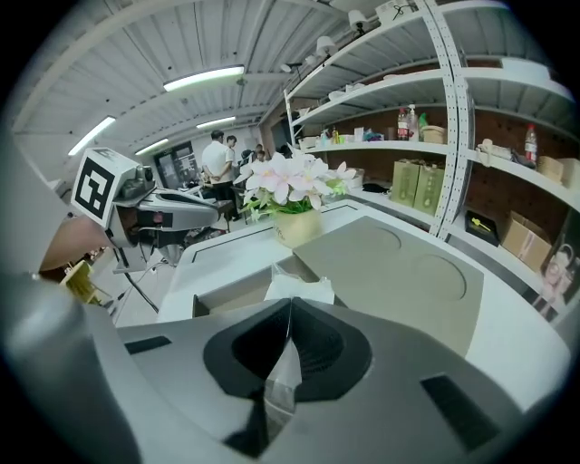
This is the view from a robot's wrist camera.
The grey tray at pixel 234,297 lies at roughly 19.1 cm from the camera.
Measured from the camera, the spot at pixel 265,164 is 21.2 cm away.
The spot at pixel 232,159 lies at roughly 209.8 cm from the camera.
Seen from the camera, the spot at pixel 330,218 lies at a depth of 38.5 cm.
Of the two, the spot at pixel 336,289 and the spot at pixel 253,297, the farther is the spot at pixel 253,297.
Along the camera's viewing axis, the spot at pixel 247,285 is 19.6 cm out.
